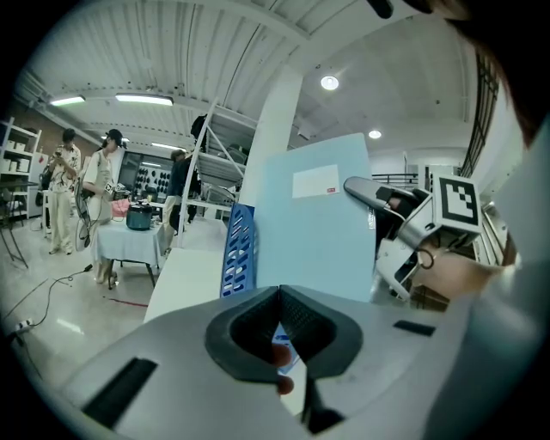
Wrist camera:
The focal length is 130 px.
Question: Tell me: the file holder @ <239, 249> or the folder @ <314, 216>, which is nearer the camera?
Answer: folder

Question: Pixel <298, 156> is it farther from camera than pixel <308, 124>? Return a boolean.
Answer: false

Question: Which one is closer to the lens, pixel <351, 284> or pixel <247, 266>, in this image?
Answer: pixel <351, 284>

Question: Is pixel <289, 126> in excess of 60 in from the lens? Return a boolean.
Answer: false

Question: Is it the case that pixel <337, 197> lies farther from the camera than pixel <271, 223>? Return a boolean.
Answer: false

